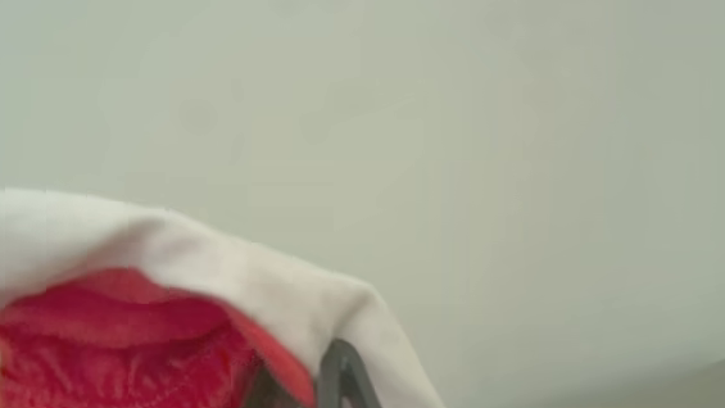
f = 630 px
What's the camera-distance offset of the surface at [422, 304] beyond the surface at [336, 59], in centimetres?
8.5 centimeters

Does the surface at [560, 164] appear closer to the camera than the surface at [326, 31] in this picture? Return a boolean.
false

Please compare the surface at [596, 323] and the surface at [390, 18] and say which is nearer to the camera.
the surface at [390, 18]

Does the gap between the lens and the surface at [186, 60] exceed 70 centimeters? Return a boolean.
false

